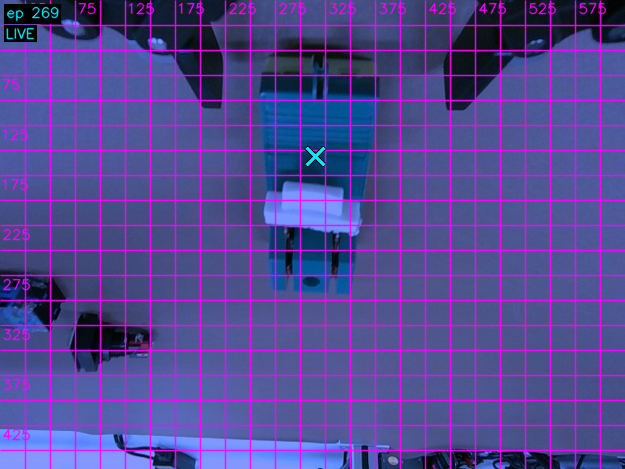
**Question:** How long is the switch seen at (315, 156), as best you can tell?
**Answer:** 0.108 metres.

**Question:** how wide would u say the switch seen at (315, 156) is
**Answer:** 0.043 metres.

